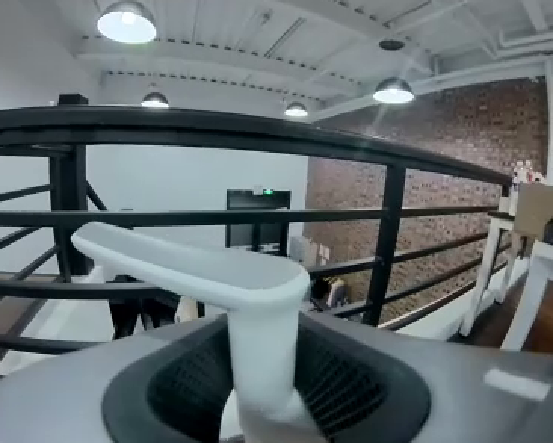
How far does the camera sit from the surface at (447, 182)? Report lengths in m. Roughly is fine. Number only. -> 3.2
Compared with the surface at (274, 232), is the surface at (103, 294) closer to the camera? Yes or no? -> Yes.
From the camera's point of view, which is nearer: the surface at (103, 21) or the surface at (327, 138)? -> surface at (327, 138)
From the camera's viewpoint, is the surface at (185, 47) closer in than the surface at (154, 315)? Yes or no? -> Yes.
